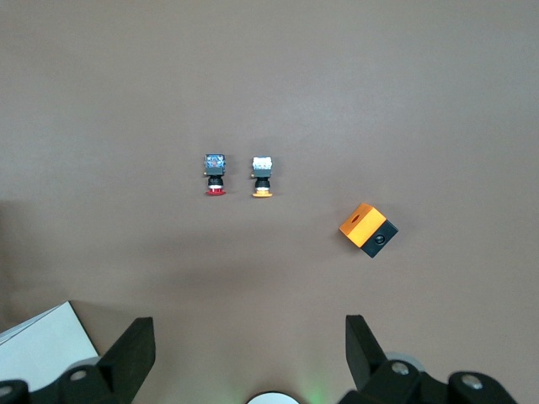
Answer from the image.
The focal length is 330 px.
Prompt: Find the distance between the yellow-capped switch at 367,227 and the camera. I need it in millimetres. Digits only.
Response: 589

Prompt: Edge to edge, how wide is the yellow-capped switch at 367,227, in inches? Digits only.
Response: 3.3

